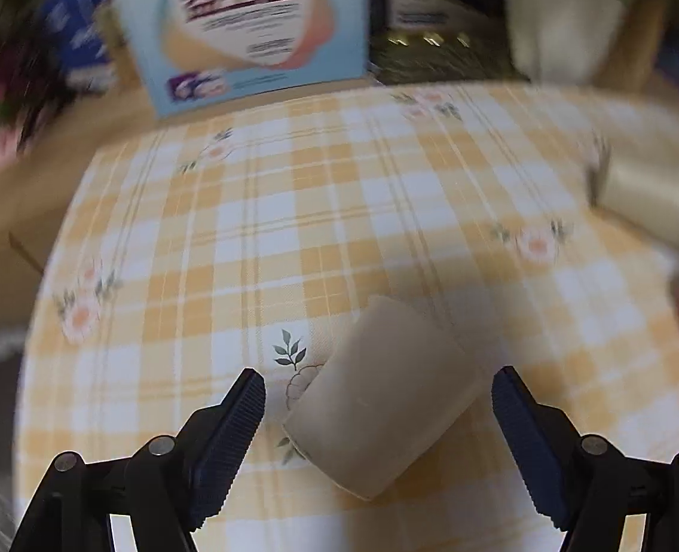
The spot at (154, 261) is how far from the camera in mm? No need to be exact.
Answer: 232
What's the distance to the checked tablecloth near (318, 210) from the camera position in mm? No need to be exact.
Answer: 245
The checked tablecloth near (318, 210) to the spot at (109, 357), how far in mm? No need to be exact.
Answer: 169
